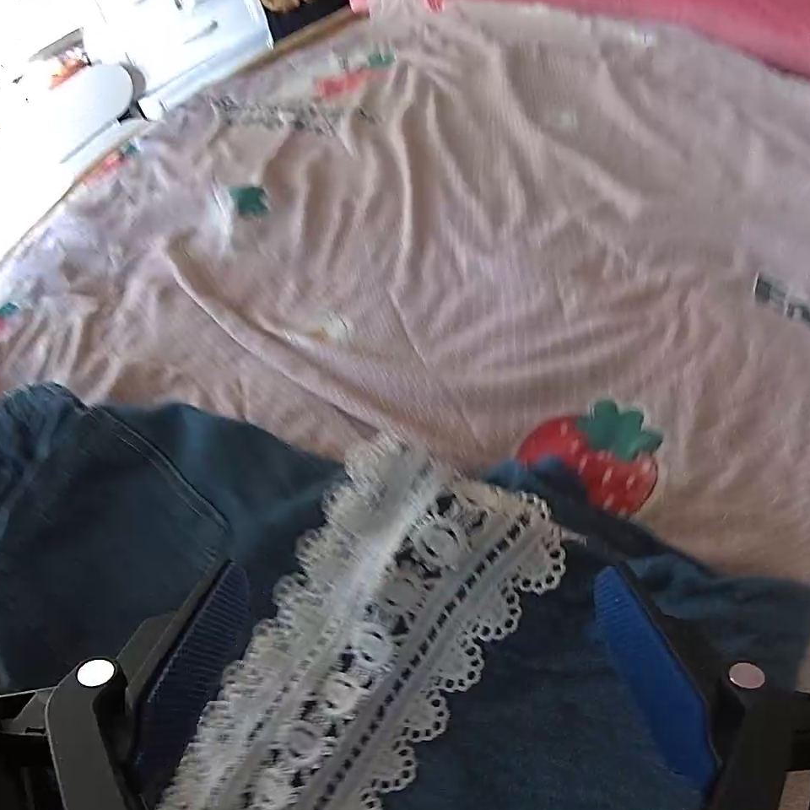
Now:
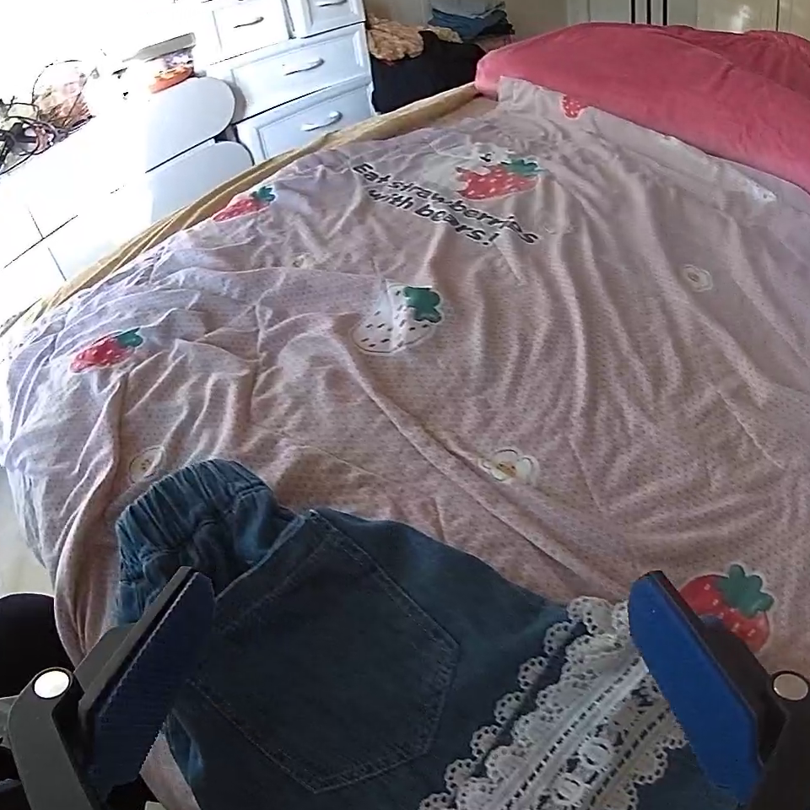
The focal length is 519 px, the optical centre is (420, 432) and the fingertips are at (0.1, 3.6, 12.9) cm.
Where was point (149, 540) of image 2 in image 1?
out of view
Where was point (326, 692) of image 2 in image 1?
[113, 593]
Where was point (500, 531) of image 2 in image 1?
[301, 399]
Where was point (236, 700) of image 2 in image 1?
[41, 610]
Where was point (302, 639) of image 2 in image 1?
[95, 539]
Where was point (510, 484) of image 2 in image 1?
[316, 349]
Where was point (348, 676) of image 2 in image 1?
[134, 572]
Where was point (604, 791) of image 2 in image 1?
[396, 699]
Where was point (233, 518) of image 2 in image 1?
[35, 429]
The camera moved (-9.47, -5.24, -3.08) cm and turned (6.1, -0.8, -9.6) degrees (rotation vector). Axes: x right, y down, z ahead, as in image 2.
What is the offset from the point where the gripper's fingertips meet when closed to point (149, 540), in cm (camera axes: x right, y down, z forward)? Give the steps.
Same point in image 1: out of view, so can't triangulate
Depth ≈ 22.4 cm
Right of the camera ≈ -13.2 cm
Down from the camera ≈ 5.2 cm
Offset = (right, down, depth) - fingertips = (-13.2, 5.2, 22.4) - (0.1, 3.6, 12.9) = (-13.3, 1.6, 9.5) cm
Between the fingers? no
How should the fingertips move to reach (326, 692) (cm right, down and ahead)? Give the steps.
Same point in image 1: (113, 593)
Lens distortion: too large to triangulate
Depth ≈ 20.9 cm
Right of the camera ≈ -4.2 cm
Down from the camera ≈ 11.6 cm
Offset = (right, down, depth) - fingertips = (-4.2, 11.6, 20.9) - (0.1, 3.6, 12.9) = (-4.3, 8.0, 8.0) cm
Between the fingers? no
